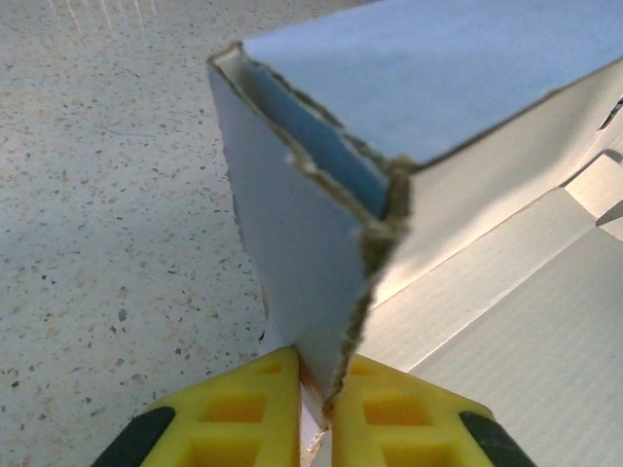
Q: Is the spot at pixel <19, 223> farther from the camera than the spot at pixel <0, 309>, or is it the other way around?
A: The spot at pixel <19, 223>, I'd say.
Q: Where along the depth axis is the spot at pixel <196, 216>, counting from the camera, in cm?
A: I'd estimate 19.1cm.
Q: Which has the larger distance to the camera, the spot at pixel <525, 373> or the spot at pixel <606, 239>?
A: The more distant is the spot at pixel <606, 239>.
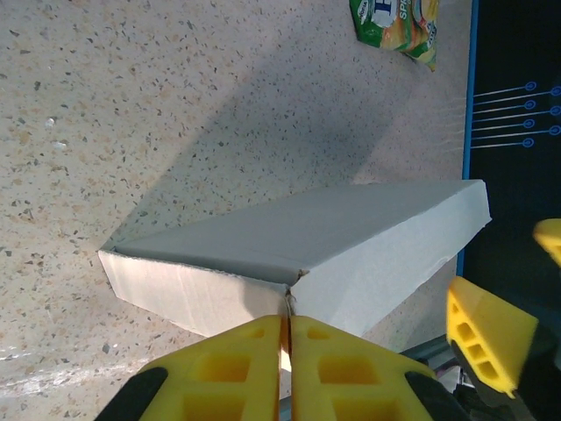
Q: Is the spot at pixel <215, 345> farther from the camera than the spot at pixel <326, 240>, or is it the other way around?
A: The spot at pixel <326, 240>, I'd say.
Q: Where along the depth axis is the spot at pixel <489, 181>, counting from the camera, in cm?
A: I'd estimate 66.3cm.
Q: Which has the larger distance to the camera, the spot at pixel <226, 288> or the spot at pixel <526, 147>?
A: The more distant is the spot at pixel <526, 147>.
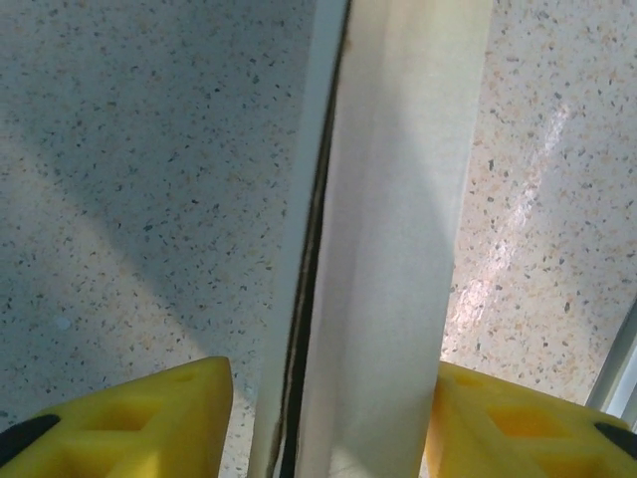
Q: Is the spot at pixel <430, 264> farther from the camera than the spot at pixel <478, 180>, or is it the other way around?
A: The spot at pixel <478, 180>, I'd say.
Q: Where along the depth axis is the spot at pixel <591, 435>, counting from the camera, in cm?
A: I'd estimate 5.9cm.
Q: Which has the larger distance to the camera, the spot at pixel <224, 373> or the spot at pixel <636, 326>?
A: The more distant is the spot at pixel <636, 326>.
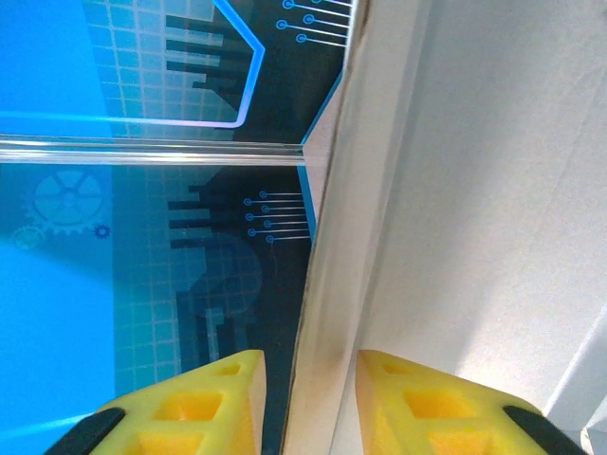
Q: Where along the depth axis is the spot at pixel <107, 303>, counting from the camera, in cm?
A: I'd estimate 67.9cm.
